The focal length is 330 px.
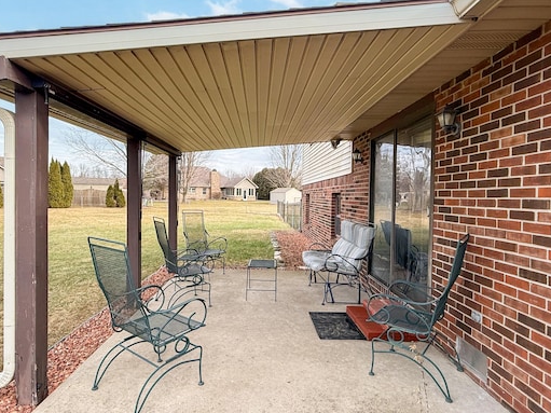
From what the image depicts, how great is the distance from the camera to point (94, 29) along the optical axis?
1989 millimetres

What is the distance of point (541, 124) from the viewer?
82.9 inches

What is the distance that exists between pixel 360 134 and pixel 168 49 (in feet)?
13.5

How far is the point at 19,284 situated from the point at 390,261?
3.97 metres

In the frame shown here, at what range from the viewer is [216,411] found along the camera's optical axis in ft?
7.02

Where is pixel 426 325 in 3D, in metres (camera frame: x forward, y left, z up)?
(2.59, -1.14, -0.90)

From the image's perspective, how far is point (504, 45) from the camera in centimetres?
235

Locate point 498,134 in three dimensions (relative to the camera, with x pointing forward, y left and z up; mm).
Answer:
(2481, -1606, 522)

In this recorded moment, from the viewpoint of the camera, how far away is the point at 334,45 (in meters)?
2.20

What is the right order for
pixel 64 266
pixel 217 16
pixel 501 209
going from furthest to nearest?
1. pixel 64 266
2. pixel 501 209
3. pixel 217 16

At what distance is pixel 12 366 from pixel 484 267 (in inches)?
137

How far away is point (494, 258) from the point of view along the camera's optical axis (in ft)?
8.15

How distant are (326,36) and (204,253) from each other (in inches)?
155

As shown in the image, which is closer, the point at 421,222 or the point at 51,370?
the point at 51,370

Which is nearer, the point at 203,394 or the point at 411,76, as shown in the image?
the point at 203,394

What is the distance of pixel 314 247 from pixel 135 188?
510cm

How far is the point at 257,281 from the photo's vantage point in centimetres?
544

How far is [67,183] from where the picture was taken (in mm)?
22228

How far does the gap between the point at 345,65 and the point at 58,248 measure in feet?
30.6

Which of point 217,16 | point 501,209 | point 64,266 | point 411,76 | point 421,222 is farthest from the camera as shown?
point 64,266

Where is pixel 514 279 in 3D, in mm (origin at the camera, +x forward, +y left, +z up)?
(2282, -1580, -486)

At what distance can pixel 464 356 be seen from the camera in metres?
2.78

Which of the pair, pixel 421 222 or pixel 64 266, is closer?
pixel 421 222
